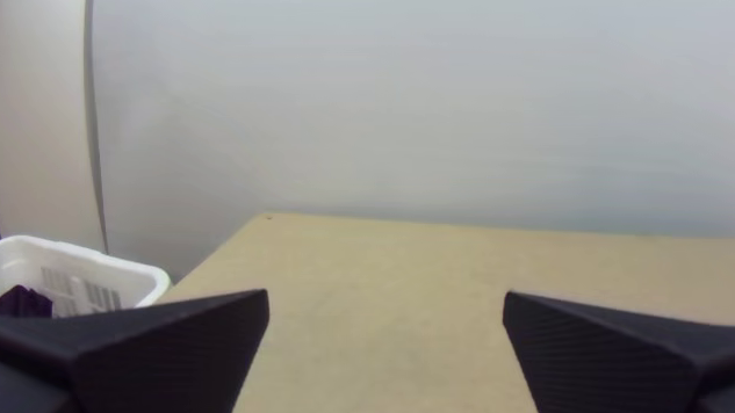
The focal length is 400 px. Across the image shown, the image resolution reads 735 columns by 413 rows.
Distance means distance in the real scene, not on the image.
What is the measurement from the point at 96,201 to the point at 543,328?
2.772 ft

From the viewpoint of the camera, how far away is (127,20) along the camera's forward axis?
0.55 m

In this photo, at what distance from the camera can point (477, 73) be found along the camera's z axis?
1.717 ft

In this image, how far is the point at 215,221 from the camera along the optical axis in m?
0.65

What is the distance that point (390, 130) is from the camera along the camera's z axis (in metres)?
0.56

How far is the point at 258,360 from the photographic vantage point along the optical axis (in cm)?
24.6

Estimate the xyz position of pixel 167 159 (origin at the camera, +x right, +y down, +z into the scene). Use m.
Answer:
(-0.342, -0.079, 0.623)

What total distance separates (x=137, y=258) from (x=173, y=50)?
0.41m

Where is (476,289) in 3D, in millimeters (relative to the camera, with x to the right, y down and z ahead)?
(94, 72, 332)

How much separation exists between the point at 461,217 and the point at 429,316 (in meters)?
0.31

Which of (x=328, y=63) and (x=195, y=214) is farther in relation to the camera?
(x=195, y=214)

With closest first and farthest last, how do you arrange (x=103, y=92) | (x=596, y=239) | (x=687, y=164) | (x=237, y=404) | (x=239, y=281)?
(x=237, y=404) → (x=239, y=281) → (x=596, y=239) → (x=687, y=164) → (x=103, y=92)

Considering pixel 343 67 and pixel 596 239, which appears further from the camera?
pixel 343 67

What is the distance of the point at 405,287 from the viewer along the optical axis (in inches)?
13.27

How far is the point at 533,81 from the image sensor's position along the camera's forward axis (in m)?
0.52

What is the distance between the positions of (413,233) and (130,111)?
1.757ft

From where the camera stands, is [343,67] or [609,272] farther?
[343,67]

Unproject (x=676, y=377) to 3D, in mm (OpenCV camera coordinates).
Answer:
(45, 26, 42)

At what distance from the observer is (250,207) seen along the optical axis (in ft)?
2.06

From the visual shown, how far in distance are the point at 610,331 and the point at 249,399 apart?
0.695 ft

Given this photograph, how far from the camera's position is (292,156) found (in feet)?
1.95

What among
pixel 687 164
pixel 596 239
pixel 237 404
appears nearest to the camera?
pixel 237 404

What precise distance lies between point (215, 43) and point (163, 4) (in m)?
0.13
